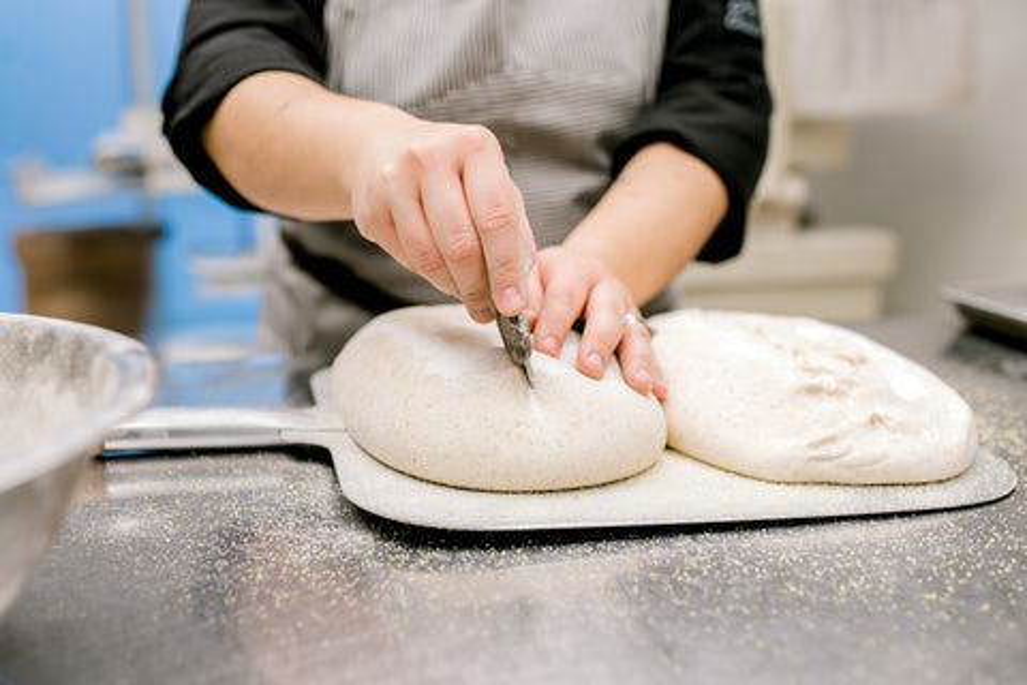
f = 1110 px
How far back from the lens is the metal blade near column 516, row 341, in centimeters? 74.4 centimeters.
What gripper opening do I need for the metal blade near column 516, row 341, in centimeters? 1.8 centimeters.
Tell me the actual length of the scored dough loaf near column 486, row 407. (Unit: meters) 0.235 meters.
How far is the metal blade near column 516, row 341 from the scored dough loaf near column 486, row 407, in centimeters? 5.3 centimeters.
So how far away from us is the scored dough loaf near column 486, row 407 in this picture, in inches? 30.0 inches.
